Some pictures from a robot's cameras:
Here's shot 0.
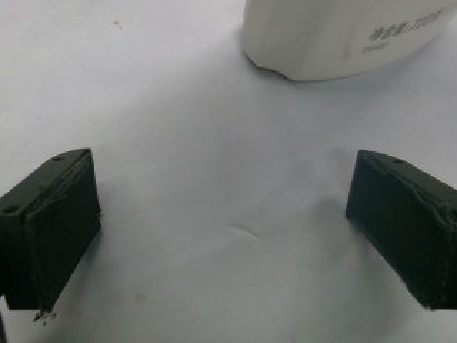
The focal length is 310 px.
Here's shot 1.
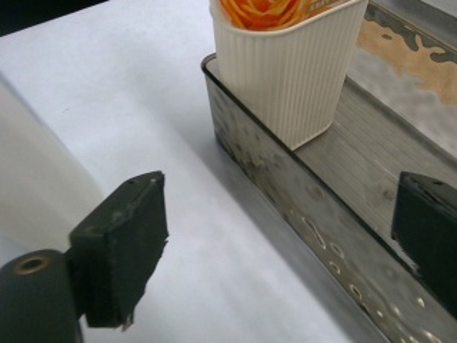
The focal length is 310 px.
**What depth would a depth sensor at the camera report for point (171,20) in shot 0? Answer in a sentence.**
The range from the camera to point (171,20) in shot 0 is 5.4 inches.

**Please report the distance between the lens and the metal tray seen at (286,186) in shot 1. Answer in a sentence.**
Along the camera's viewing axis, the metal tray seen at (286,186) in shot 1 is 7.4 inches out.

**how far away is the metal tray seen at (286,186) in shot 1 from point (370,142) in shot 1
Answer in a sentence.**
A string stretched from point (370,142) in shot 1 to the metal tray seen at (286,186) in shot 1 would measure 4.5 inches.

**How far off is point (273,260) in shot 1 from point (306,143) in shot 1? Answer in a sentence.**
From point (306,143) in shot 1 to point (273,260) in shot 1 it is 4.1 inches.

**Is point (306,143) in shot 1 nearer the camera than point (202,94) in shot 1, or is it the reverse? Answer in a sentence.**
The nearer to the camera, of point (306,143) in shot 1 and point (202,94) in shot 1, is point (306,143) in shot 1.

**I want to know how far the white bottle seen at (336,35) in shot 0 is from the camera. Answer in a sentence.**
The distance between the lens and the white bottle seen at (336,35) in shot 0 is 4.2 inches.

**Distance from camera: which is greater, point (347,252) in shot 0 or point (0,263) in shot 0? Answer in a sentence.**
Of point (347,252) in shot 0 and point (0,263) in shot 0, the one with the larger depth is point (347,252) in shot 0.

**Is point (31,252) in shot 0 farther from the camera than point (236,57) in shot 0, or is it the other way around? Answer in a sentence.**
Given point (31,252) in shot 0 and point (236,57) in shot 0, the farther one from the lens is point (236,57) in shot 0.

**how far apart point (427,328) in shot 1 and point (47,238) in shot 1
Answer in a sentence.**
distance from point (427,328) in shot 1 to point (47,238) in shot 1 is roughly 7.9 inches

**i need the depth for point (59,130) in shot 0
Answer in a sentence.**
The estimated depth of point (59,130) in shot 0 from the camera is 4.4 inches.

